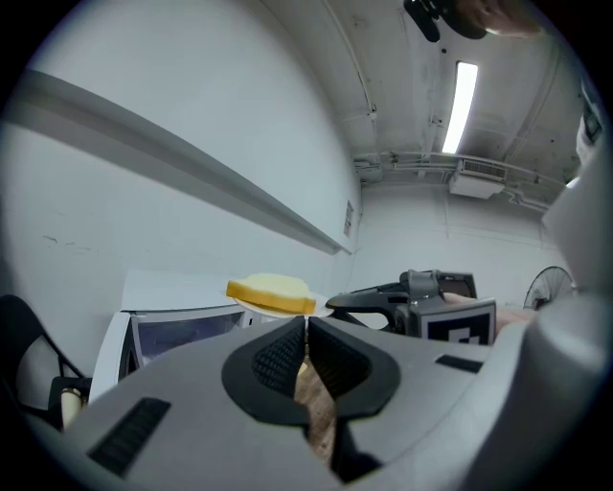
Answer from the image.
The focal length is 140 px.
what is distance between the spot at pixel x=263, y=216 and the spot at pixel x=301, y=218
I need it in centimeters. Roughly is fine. 32 centimeters
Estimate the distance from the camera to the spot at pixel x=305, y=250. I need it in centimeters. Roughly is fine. 159 centimeters
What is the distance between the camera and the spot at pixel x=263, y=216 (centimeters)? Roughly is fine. 104 centimeters
